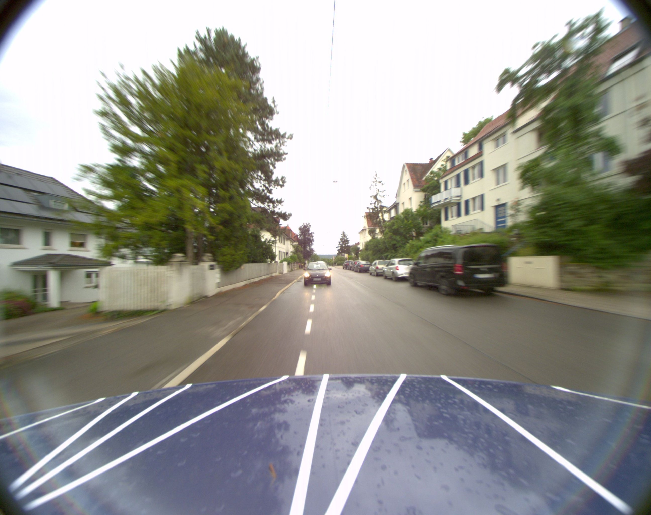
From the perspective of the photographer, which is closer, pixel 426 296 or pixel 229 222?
pixel 426 296

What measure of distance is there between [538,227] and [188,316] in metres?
12.9

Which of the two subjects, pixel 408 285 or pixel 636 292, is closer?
pixel 636 292

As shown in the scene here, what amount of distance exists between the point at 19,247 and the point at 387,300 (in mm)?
23288

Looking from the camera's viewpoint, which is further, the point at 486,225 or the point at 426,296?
the point at 486,225

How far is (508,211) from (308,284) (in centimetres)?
1596

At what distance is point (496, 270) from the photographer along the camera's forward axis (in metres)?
7.77

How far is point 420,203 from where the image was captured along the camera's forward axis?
108 ft

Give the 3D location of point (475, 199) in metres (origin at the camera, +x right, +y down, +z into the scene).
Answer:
(14.00, -5.66, 21.47)

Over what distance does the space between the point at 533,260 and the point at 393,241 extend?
18455 mm

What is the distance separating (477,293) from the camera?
908 centimetres

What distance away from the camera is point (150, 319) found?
21.2 ft

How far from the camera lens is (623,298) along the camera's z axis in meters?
6.97

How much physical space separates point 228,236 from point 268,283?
640cm

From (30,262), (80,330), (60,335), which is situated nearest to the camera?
(60,335)

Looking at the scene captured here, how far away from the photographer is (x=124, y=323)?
269 inches

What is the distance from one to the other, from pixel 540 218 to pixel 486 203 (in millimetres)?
11663

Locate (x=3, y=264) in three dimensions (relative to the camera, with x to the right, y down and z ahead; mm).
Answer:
(-19982, 286, 14113)

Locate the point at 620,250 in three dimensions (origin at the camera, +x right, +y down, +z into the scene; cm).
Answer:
(1034, -32, 804)

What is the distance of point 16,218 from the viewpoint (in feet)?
46.8

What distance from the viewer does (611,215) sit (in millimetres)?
7611

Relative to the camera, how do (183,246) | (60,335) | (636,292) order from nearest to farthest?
(60,335) → (636,292) → (183,246)

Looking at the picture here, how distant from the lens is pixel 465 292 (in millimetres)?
7802
